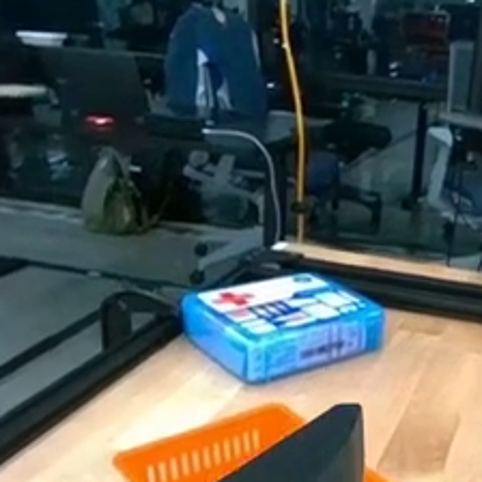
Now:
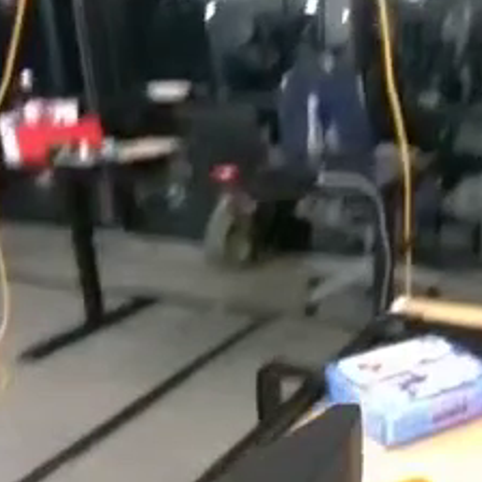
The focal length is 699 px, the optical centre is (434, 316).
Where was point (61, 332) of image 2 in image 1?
out of view
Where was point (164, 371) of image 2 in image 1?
[28, 340]
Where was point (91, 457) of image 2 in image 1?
out of view
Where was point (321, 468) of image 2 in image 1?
on the gripper
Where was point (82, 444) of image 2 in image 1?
out of view
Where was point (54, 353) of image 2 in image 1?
out of view
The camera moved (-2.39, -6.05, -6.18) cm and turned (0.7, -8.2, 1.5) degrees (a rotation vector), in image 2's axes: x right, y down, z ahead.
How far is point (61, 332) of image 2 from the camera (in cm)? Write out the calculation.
Same point in image 1: out of view, so can't triangulate
Depth ~ 288.2 cm
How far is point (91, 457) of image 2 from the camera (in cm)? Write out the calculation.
Same point in image 1: out of view, so can't triangulate
Depth ~ 207.9 cm
